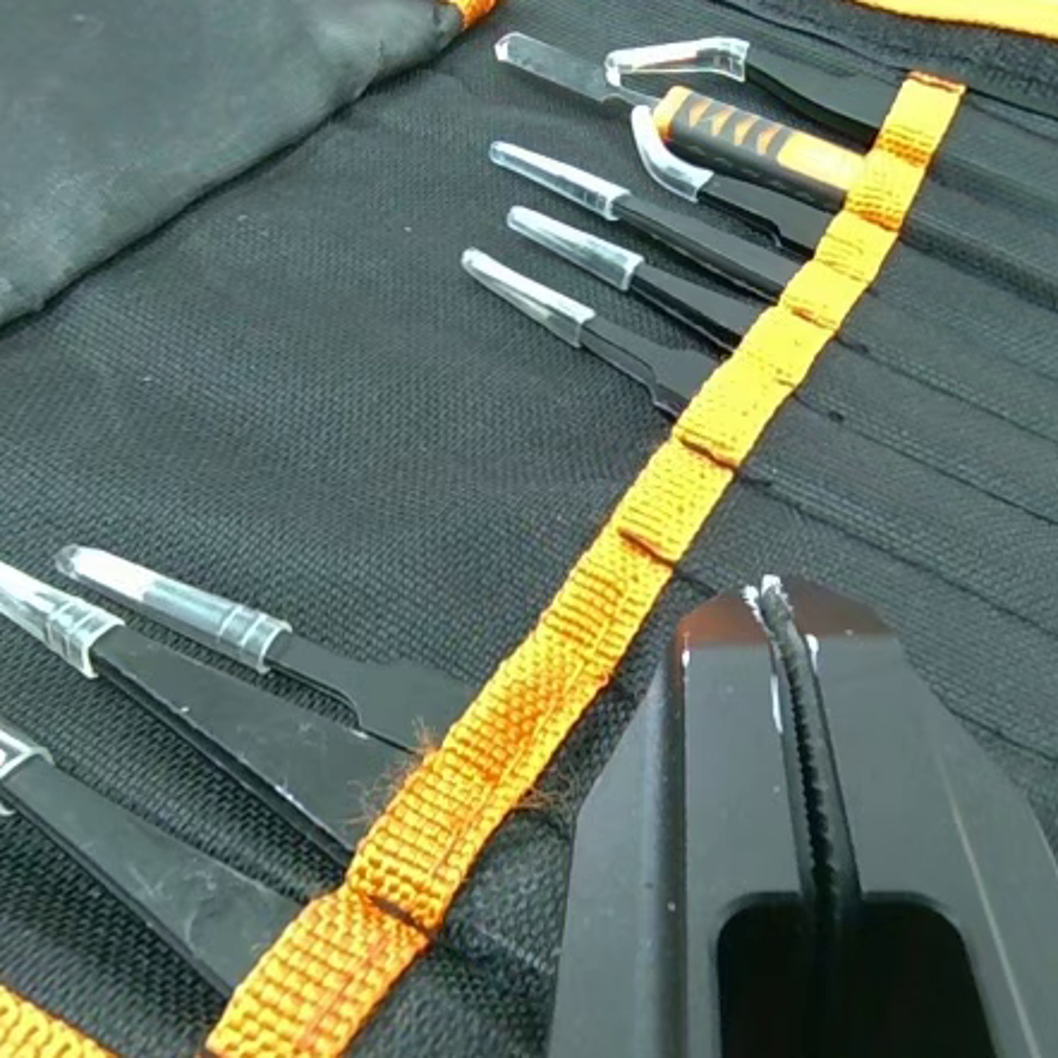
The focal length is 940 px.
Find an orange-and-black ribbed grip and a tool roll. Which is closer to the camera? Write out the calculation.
Orange-and-black ribbed grip: at (750, 147), depth ≈ 15.9 cm
Tool roll: at (207, 353), depth ≈ 13.1 cm
Depths: 13.1 < 15.9
Closer: tool roll
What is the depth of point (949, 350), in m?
0.142
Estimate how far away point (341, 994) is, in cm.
8.1
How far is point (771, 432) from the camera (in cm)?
12.5
